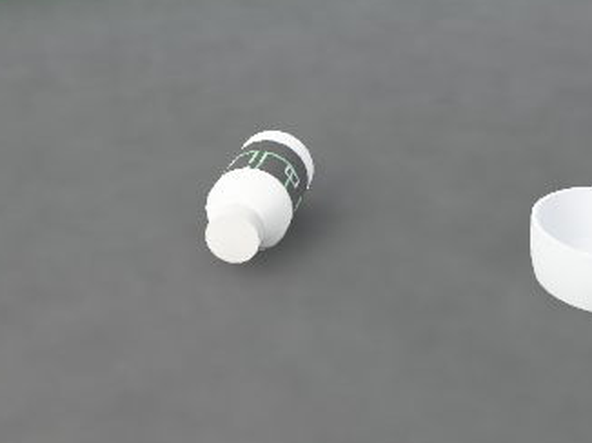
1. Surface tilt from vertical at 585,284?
7°
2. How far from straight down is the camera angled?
63°
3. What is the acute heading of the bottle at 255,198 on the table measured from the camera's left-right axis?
77°
